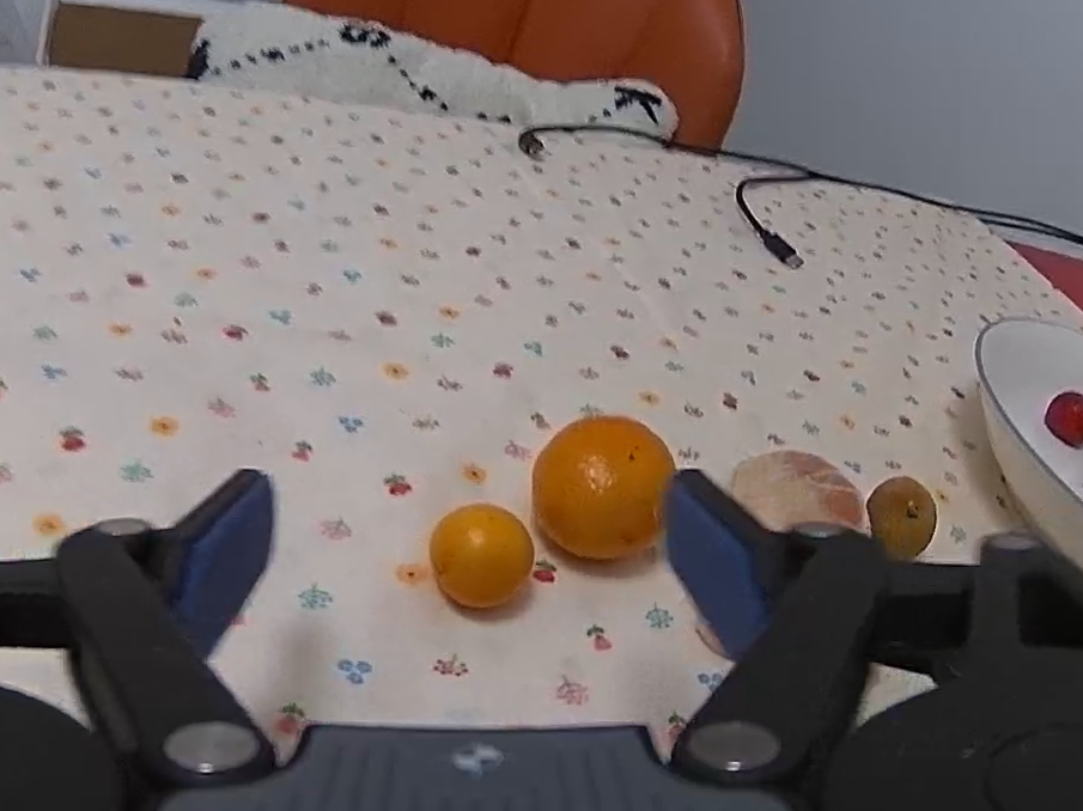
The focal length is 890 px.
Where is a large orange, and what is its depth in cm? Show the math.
Position in the image: (604, 471)
Opposite edges: (581, 556), (617, 417)
Span in the image = sqrt((617 - 581)^2 + (556 - 417)^2) = 144 px
Actual span ≈ 3.7 cm
Depth = focal length * actual span / span in the image = 890 * 3.7 / 144 = 22.9 cm
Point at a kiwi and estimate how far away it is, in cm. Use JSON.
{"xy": [898, 504], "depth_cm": 24.9}
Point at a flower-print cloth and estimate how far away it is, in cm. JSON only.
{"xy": [79, 299], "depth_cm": 27.2}
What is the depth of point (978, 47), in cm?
116.9
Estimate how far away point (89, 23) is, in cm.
144.5
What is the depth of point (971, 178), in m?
1.178
